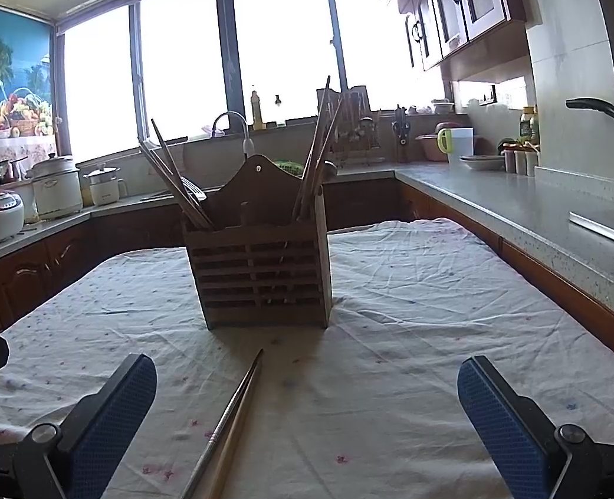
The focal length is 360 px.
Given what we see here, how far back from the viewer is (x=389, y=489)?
0.574 ft

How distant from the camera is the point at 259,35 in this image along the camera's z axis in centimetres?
196.9

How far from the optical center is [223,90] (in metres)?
2.075

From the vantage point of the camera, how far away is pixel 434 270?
0.491m

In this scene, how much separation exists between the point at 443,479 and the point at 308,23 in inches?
91.74

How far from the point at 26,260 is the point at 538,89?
1.803 meters

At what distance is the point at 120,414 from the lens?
7.9 cm

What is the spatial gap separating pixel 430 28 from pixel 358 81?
2.226 feet

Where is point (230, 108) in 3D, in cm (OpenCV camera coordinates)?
(-46.5, -86.7, 208.0)

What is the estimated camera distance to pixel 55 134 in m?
2.066

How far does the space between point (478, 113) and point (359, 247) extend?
4.964 ft

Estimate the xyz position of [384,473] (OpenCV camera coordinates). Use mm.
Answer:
(48, 137, 188)

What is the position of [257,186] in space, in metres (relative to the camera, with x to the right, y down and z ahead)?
(-0.058, -0.073, 0.418)

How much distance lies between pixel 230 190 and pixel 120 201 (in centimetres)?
164.7

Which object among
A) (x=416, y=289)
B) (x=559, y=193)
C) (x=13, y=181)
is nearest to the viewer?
(x=416, y=289)

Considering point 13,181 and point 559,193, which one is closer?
point 559,193

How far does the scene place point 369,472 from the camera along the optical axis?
0.192m

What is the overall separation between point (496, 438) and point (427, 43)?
182.1 centimetres

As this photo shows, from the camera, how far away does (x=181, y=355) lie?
1.159ft

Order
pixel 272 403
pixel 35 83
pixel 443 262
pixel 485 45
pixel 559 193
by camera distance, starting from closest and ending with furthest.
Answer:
pixel 272 403, pixel 443 262, pixel 559 193, pixel 485 45, pixel 35 83

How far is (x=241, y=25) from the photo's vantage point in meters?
1.953

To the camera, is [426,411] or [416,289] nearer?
[426,411]

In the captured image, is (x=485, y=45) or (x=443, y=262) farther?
(x=485, y=45)
